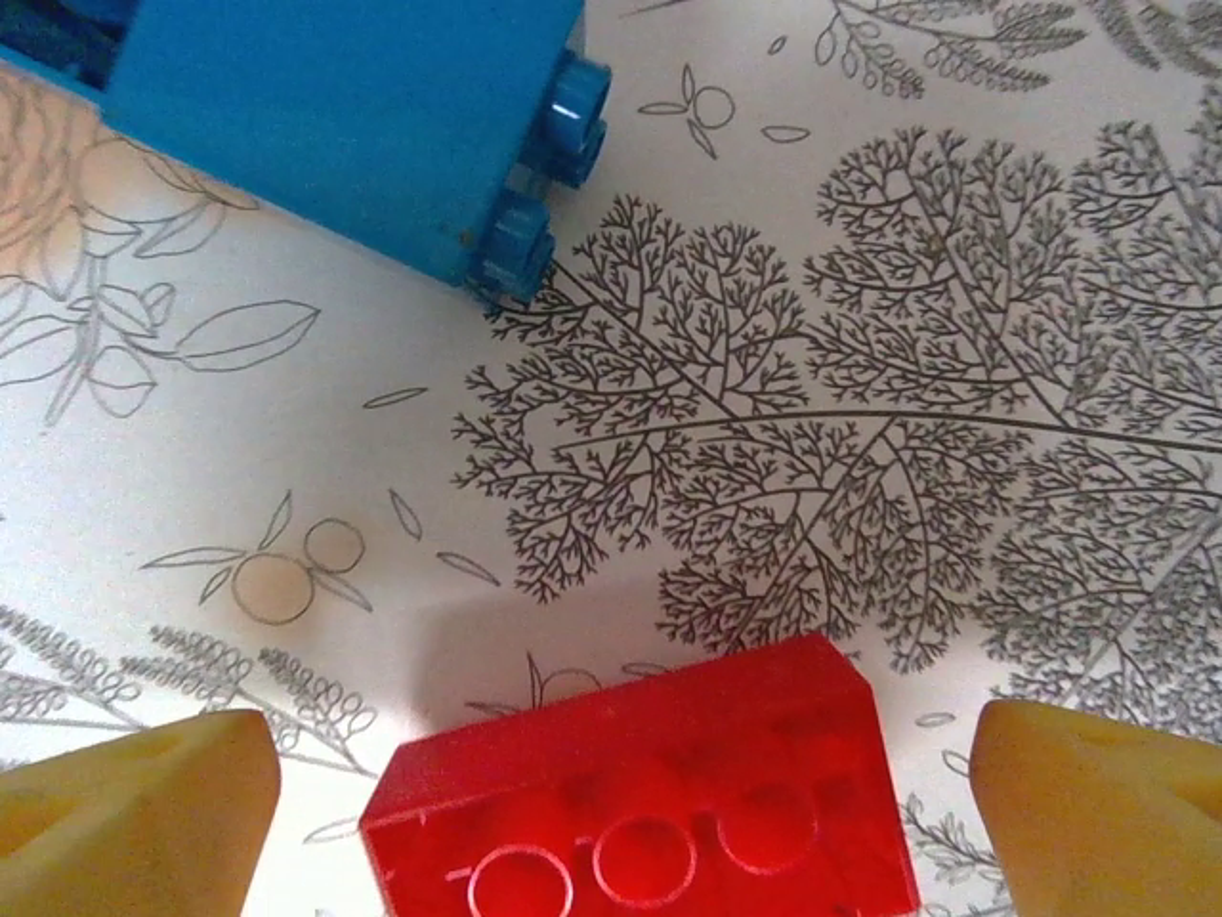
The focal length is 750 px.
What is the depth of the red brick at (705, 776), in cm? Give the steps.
Physical size ~ 6.4 cm
Edges: (382, 776), (890, 776)
Size in the image = 890 - 382 = 508 px
Distance from the camera = focal length * physical size / size in the image = 750 * 6.4 / 508 = 9.4 cm
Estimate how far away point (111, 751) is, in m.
0.08
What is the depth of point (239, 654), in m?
0.11
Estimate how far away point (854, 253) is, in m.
0.11
